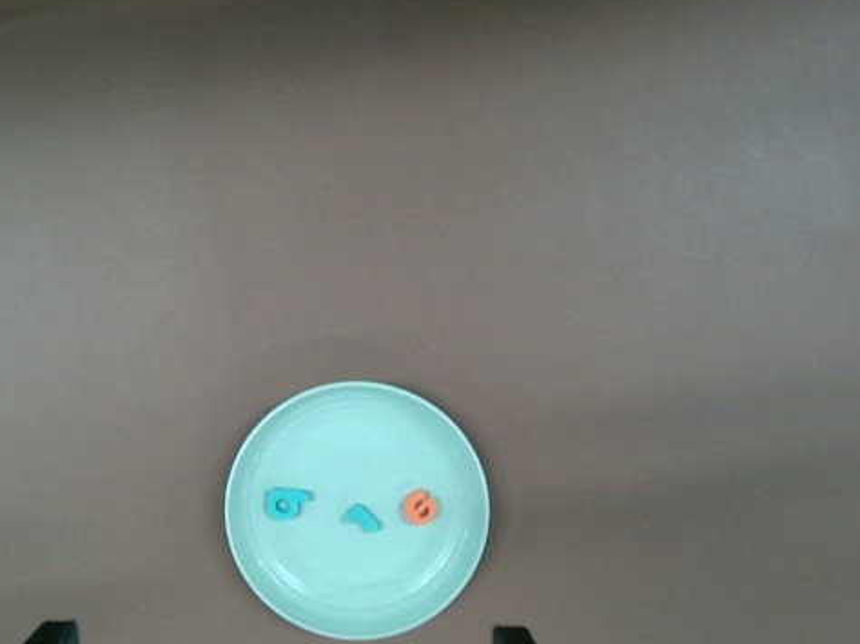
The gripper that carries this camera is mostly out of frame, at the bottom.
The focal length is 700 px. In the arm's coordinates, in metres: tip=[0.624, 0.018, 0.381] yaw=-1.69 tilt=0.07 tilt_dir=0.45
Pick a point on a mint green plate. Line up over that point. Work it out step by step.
Mint green plate: pixel (356, 445)
Going straight down, the gripper lands at: (340, 436)
Error right in the image ≈ 0.012 m
Error up in the image ≈ -0.008 m
Image right, in the arm's axes = (cos(yaw), sin(yaw)) = (cos(-1.69), sin(-1.69)) = (-0.119, -0.993)
Image up, in the arm's axes = (-sin(yaw), cos(yaw)) = (0.993, -0.119)
Move = error right · image right + error up · image up = 0.012 · (-0.119, -0.993) + (-0.008) · (0.993, -0.119) = (-0.009, -0.011) m
Target = tip + move = (0.624, 0.018) + (-0.009, -0.011) = (0.615, 0.007) m
Distance to move = √((-0.009)² + (-0.011)²) = 0.014 m
Lined up before moving (within 0.02 m)? 0.014 < 0.02, so yes
